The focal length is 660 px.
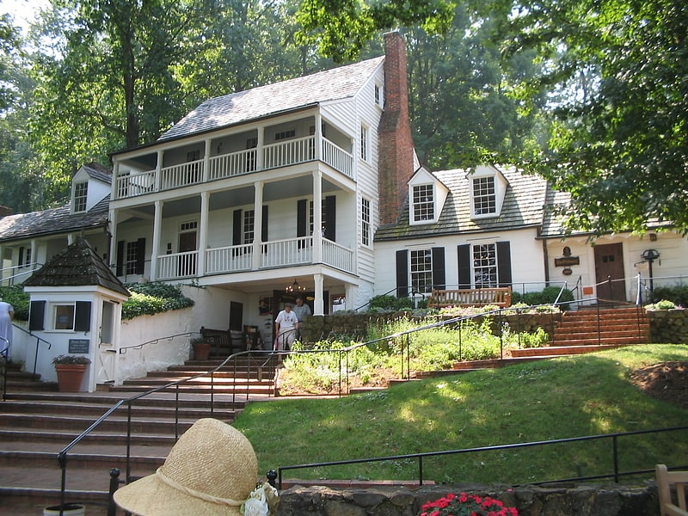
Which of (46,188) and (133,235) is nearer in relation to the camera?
(133,235)

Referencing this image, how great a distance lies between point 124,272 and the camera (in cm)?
2742

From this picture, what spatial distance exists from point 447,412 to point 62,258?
391 inches

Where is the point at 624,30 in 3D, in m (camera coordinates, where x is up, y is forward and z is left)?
(3.97, 11.56, -4.89)

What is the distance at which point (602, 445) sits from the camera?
8.45 meters

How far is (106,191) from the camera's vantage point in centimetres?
3034

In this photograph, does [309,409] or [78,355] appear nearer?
[309,409]

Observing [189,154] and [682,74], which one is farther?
[189,154]

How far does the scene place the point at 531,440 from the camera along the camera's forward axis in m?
8.82

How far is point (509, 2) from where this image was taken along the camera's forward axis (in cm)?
1171

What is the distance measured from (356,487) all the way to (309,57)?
3808cm

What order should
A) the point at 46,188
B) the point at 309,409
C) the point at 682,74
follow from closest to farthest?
1. the point at 682,74
2. the point at 309,409
3. the point at 46,188

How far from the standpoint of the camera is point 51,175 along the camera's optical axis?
122 ft

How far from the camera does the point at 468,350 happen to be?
14.4 metres

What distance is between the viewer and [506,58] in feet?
40.0

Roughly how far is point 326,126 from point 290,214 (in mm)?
3386

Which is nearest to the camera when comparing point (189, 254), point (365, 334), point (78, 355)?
point (78, 355)

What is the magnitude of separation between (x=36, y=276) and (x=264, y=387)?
5.96 m

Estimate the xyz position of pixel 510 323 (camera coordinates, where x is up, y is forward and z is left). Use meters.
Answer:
(-1.60, 16.17, -4.06)

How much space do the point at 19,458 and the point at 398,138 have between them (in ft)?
61.5

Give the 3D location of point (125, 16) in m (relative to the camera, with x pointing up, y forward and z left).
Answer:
(10.87, 29.89, 9.86)

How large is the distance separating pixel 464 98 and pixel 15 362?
1126 inches

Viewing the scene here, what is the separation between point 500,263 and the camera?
860 inches
